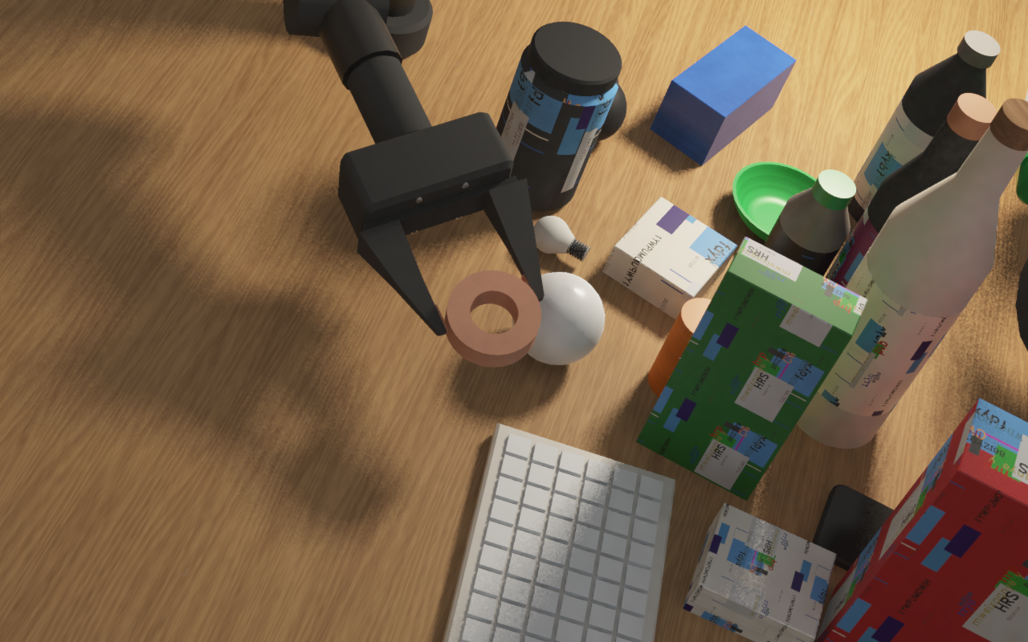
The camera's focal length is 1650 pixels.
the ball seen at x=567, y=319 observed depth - 115.1cm.
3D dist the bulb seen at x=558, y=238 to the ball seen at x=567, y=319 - 12.0cm.
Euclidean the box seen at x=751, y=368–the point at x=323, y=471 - 28.8cm.
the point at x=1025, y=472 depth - 94.8cm.
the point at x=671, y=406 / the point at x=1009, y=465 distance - 25.8cm.
